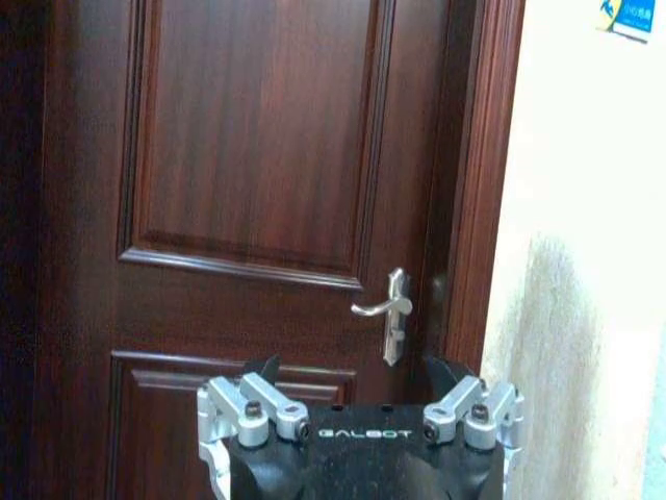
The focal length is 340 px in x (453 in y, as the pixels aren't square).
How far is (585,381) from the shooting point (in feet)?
2.163

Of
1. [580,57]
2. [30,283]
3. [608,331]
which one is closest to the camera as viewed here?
[30,283]

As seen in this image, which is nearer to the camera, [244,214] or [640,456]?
[244,214]

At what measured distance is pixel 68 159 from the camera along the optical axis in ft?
1.820

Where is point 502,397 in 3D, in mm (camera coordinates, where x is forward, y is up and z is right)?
(148, -47, 71)

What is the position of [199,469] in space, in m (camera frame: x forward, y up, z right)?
(0.632, -0.302, -0.263)

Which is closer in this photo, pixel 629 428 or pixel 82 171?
pixel 82 171

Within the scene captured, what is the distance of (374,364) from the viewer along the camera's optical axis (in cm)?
67.4

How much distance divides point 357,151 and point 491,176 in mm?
239

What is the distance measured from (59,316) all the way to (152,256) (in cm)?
16.6

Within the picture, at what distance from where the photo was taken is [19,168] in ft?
1.639

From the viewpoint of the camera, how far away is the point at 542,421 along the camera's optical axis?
64.9 centimetres

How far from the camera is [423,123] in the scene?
26.03 inches

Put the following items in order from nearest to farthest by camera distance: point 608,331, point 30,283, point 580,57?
point 30,283
point 580,57
point 608,331

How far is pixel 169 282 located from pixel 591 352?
0.801 metres

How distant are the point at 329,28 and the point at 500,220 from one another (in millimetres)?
403

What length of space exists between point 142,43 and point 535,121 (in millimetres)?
687

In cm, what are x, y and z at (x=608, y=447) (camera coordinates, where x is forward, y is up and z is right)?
(68.1, -29.1, 54.1)

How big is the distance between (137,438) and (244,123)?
0.467 meters

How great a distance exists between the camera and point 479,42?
0.570m

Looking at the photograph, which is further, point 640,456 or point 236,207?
point 640,456

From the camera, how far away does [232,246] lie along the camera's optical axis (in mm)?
618

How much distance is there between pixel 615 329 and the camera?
66.4cm
